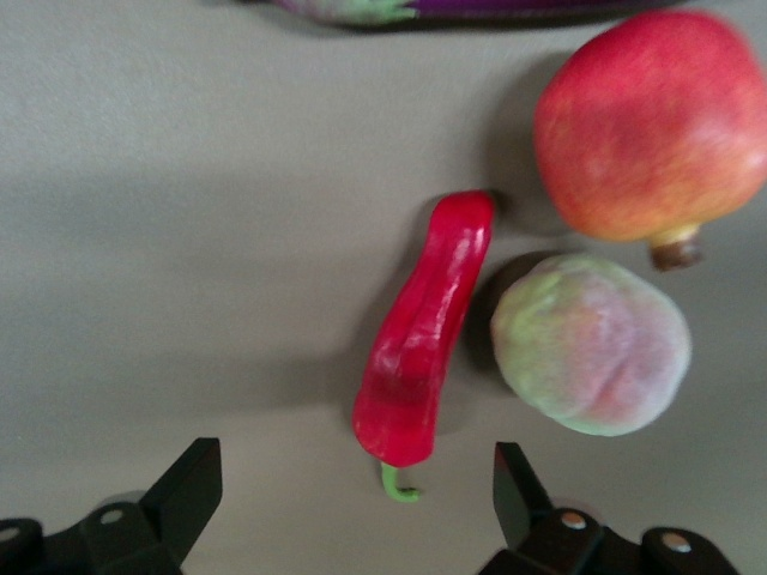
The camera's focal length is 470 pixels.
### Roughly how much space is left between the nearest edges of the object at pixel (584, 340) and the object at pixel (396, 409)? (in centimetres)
1.1

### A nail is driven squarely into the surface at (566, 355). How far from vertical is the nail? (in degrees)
33

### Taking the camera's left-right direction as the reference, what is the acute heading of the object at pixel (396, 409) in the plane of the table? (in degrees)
81

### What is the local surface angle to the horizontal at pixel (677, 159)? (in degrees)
20

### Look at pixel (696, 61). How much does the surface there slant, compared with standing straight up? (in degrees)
60

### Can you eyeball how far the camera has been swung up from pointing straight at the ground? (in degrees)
20

